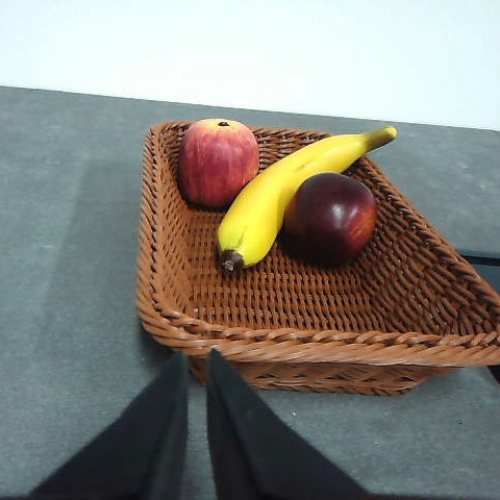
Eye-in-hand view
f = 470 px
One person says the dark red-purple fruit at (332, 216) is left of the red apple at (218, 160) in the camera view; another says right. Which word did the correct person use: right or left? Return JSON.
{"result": "right"}
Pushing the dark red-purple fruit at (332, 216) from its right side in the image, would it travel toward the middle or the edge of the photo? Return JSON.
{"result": "the middle"}
